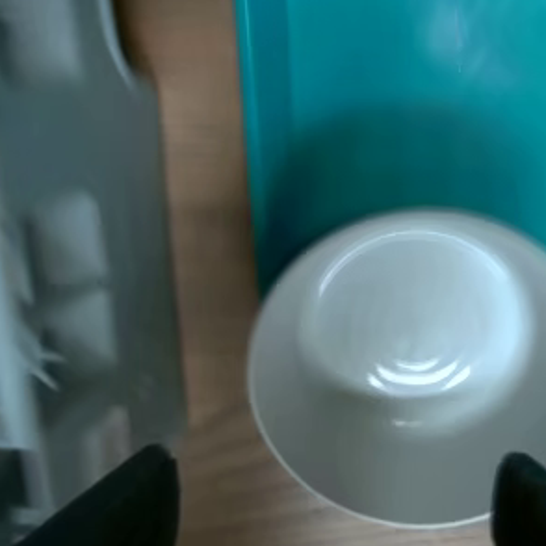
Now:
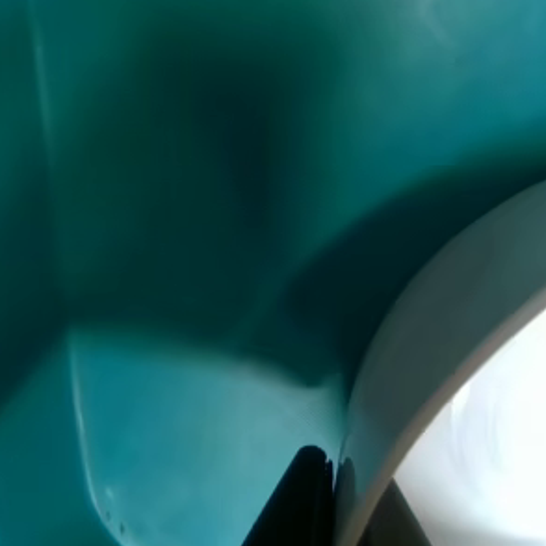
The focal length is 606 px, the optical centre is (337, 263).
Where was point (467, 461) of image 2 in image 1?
[476, 348]
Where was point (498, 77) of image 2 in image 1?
[475, 181]
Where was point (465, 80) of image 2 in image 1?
[461, 183]
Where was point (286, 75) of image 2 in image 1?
[390, 185]
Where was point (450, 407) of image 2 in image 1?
[466, 321]
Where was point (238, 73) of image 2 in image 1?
[372, 186]
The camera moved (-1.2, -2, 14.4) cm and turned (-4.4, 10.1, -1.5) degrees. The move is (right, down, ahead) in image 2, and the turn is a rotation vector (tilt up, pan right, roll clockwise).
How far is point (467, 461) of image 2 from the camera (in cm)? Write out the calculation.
Same point in image 1: (476, 348)
Lens distortion: small
Without the rotation = (476, 348) rotated by (4.4, -10.1, 1.5) degrees = (365, 302)
Parallax in y = 302 - 461 = -159 px
Pixels from centre = 302 - 263 = 39 px
Depth = (focal length * move down - pixels from centre * move ahead) / parallax = (606 * (-2) - 39 * 14.4) / (-159) = (-1212 - 561.6) / (-159) = -1773.6 / (-159) = 11.2 cm
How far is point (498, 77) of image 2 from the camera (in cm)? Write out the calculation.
Same point in image 1: (475, 181)
Lens distortion: small
Without the rotation = (475, 181) rotated by (4.4, -10.1, 1.5) degrees = (370, 138)
Parallax in x = 370 - 498 = -128 px
Pixels from centre = 370 - 337 = 33 px
Depth = (focal length * move right - pixels from centre * move ahead) / parallax = (606 * (-1.2) - 33 * 14.4) / (-128) = (-727.2 - 475.2) / (-128) = -1202.4 / (-128) = 9.4 cm
